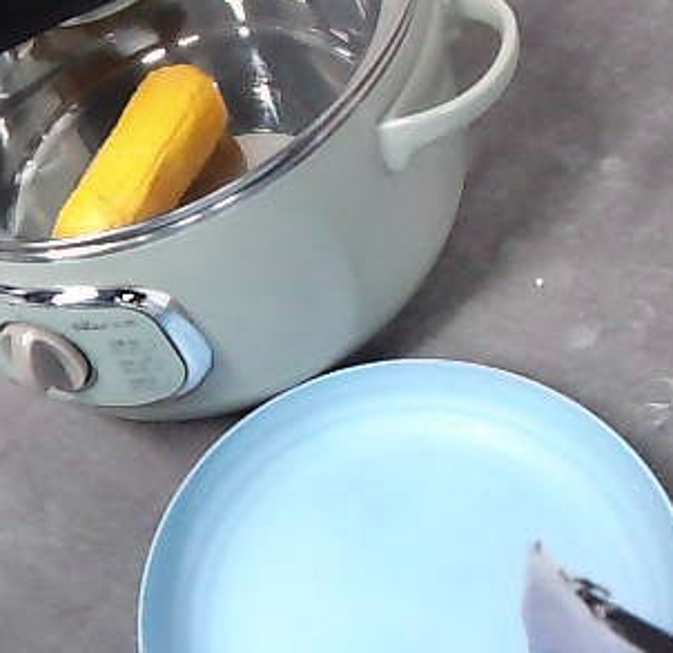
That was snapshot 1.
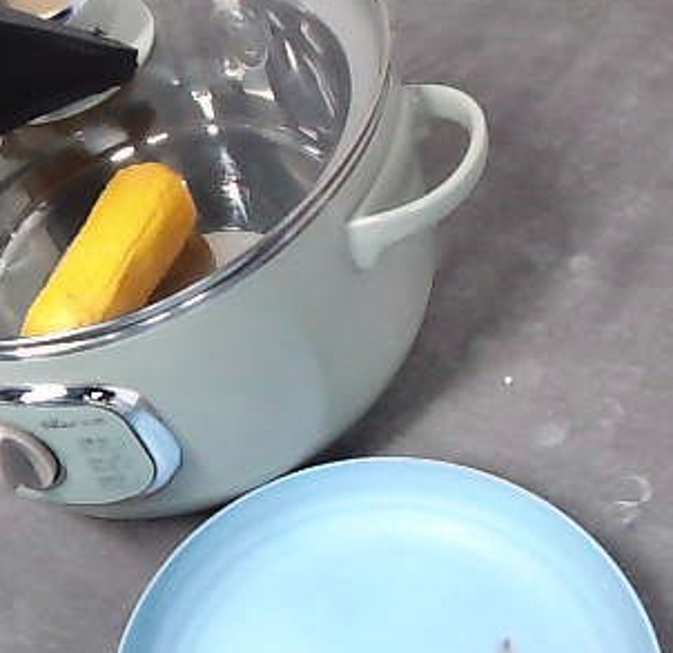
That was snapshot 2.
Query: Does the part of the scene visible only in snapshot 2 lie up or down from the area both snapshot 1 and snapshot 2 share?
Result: Up
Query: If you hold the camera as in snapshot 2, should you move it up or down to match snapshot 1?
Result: Down
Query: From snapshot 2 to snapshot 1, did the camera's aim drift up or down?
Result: Down
